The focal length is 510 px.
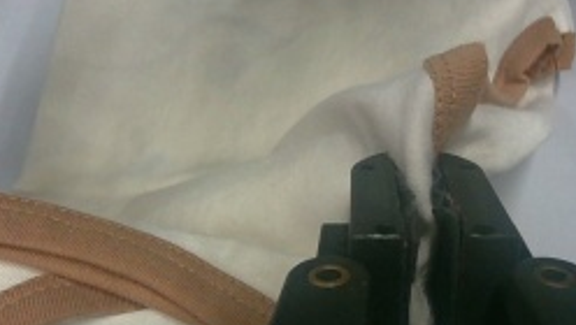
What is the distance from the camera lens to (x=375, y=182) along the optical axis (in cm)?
9.5

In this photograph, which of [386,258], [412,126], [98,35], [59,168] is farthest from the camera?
[98,35]

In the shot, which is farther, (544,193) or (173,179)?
(173,179)

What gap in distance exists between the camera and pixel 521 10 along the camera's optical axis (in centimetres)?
16.5

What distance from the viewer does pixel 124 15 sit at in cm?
26.8

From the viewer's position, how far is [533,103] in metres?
0.158

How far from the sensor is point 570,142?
0.153 metres

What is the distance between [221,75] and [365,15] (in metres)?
0.067

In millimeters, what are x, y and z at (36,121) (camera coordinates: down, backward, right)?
(-19, -263, -119)

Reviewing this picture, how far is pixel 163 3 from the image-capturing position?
0.853ft

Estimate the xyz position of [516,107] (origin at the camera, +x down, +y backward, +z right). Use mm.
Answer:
(-18, -154, 74)

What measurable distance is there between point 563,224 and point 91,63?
224mm

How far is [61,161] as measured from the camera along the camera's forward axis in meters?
0.245

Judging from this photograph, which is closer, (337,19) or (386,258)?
(386,258)

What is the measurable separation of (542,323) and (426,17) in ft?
0.521

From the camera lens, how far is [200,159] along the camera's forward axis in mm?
212

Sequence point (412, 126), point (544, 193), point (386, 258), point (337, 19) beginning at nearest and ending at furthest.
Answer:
point (386, 258) → point (412, 126) → point (544, 193) → point (337, 19)

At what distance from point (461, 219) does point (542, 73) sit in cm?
10.7

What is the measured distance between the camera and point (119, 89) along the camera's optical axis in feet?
0.814

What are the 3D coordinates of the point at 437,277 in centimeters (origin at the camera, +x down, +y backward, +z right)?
(2.0, -8.2, 2.5)

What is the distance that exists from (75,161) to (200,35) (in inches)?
3.12

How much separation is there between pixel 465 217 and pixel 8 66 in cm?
27.9

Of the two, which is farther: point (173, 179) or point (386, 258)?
point (173, 179)
